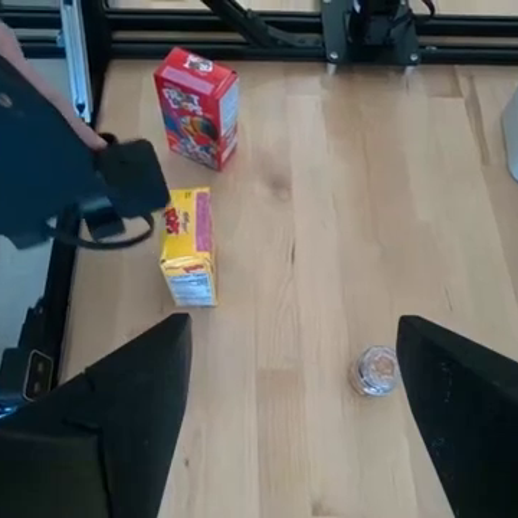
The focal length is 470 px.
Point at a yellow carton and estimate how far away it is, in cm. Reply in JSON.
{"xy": [189, 259], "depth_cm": 37.6}
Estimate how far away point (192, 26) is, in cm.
63.6
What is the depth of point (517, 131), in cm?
55.4
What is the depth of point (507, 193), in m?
0.556
